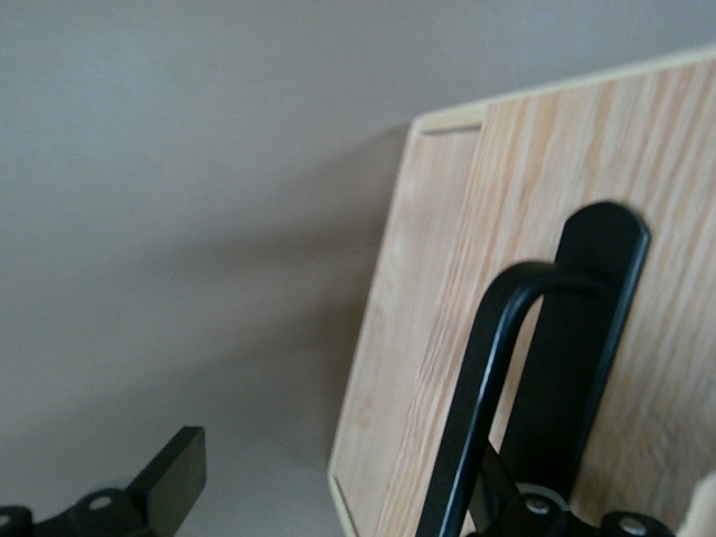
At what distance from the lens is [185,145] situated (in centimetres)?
30.9

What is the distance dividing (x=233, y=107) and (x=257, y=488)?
335mm

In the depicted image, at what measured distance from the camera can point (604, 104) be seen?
0.142m

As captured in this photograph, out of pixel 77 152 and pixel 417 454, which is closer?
pixel 417 454

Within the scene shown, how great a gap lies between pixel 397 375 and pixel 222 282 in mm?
155

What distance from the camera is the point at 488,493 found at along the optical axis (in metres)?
0.112

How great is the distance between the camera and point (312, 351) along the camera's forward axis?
1.267ft

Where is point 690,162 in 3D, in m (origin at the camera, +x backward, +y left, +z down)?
(-0.115, -0.088, -0.030)

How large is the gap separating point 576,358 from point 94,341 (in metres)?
0.330

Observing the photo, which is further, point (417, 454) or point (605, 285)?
point (417, 454)

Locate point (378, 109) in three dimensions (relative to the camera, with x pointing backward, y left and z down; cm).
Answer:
(-34.6, -1.4, -13.2)

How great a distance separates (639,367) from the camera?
0.119m

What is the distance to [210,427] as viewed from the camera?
375 mm

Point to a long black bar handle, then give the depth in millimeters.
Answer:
[481,392], 116 millimeters

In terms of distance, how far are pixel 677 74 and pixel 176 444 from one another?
0.181m

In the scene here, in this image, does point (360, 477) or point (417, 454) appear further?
point (360, 477)

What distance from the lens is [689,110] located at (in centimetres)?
11.8

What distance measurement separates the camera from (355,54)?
0.328 meters
